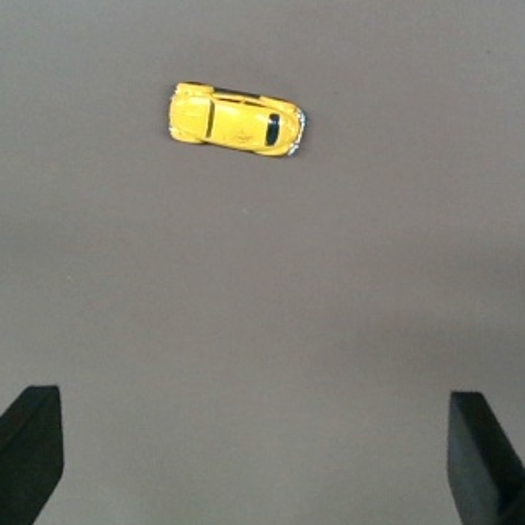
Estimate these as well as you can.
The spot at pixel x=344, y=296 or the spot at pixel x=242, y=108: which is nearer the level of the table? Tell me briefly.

The one that's lower is the spot at pixel x=344, y=296.

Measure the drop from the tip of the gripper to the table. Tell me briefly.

The fingertips are 397 millimetres off the table.

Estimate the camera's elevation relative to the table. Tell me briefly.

The lens's height over the table is 548 millimetres.

